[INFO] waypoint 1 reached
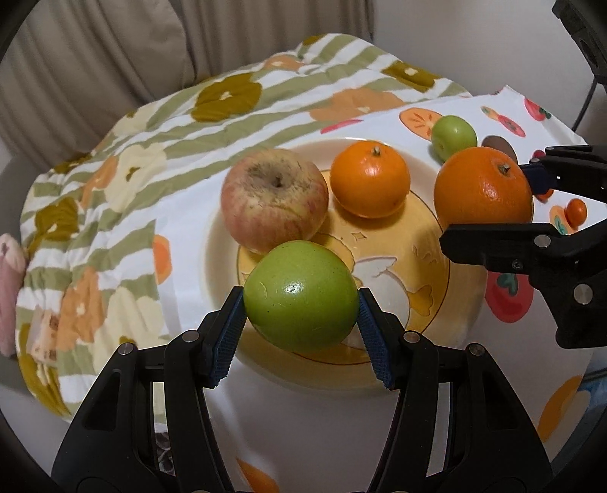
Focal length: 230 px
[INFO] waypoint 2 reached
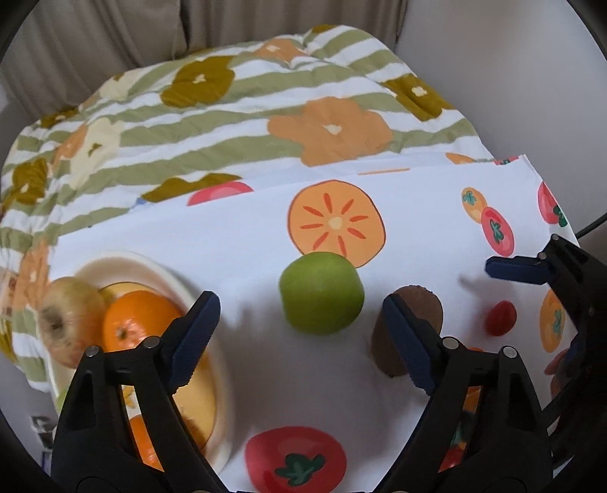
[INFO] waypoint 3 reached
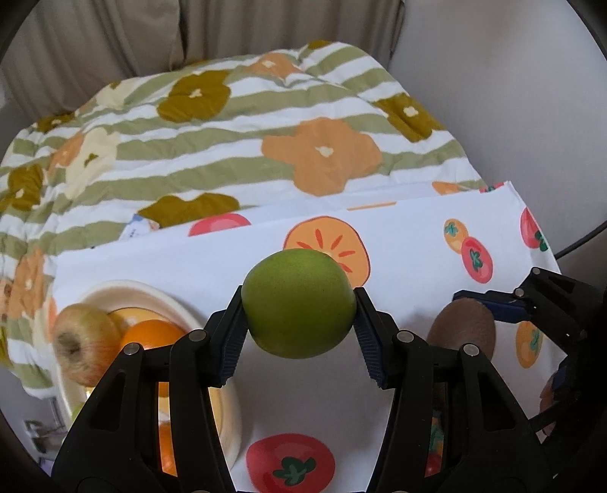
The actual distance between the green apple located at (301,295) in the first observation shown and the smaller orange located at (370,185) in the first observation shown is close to 9 cm.
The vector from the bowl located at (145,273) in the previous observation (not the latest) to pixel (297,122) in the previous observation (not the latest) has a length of 47 cm.
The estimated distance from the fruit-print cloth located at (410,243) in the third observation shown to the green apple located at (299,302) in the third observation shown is 19 cm.
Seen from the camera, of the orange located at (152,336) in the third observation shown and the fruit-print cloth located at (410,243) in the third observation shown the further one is the fruit-print cloth.
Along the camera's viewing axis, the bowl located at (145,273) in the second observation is 14 cm out.
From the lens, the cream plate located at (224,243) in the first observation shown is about 17 cm away.
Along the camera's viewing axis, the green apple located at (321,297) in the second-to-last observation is 12 cm out.
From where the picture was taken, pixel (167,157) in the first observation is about 55 cm away.
